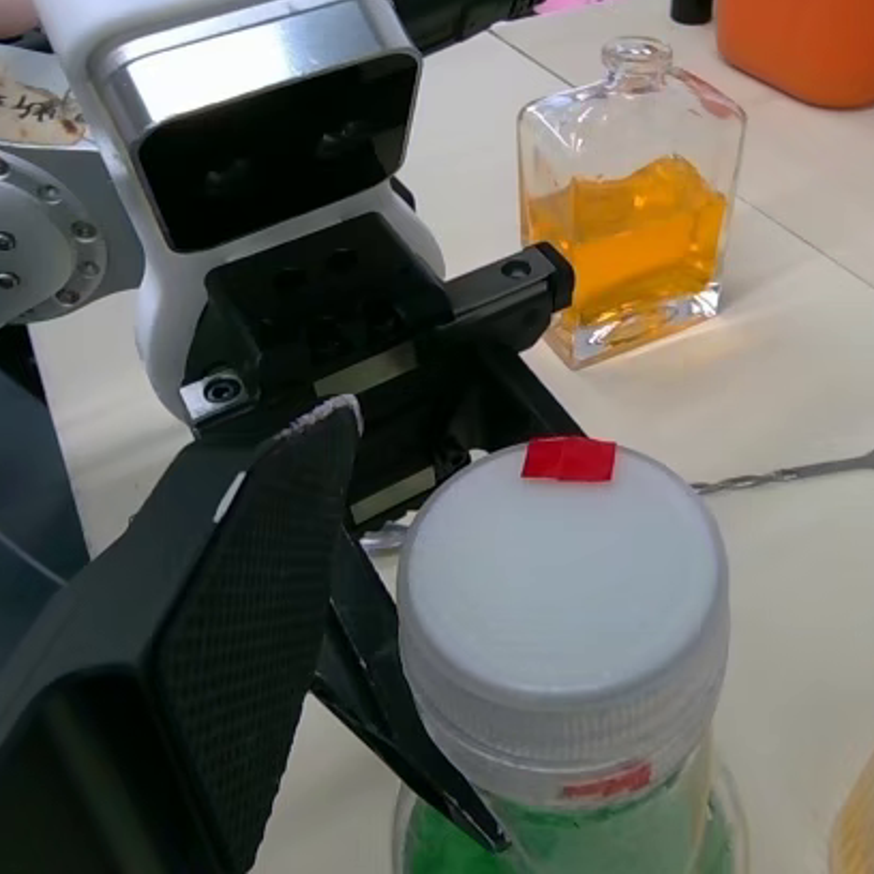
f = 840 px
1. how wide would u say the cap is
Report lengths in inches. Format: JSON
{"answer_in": 1.4}
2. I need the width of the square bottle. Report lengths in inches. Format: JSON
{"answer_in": 3.9}
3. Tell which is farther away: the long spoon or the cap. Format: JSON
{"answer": "long spoon"}
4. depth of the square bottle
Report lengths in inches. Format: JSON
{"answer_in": 14.9}
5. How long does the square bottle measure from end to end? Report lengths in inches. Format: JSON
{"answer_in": 5.7}
